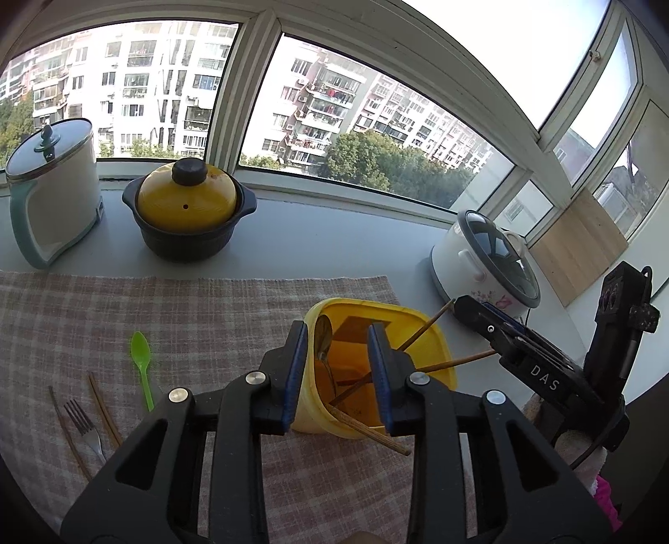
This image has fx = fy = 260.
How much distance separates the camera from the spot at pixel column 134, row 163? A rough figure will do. ~14 in.
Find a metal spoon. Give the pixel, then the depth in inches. column 324, row 341, 9 in
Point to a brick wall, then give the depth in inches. Brick wall not found.
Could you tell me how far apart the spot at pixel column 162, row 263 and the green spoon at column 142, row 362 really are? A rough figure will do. ~6 in.
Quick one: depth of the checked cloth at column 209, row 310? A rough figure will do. ~12 in.
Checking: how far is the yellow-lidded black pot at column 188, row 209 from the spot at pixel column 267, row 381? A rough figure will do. ~11 in.
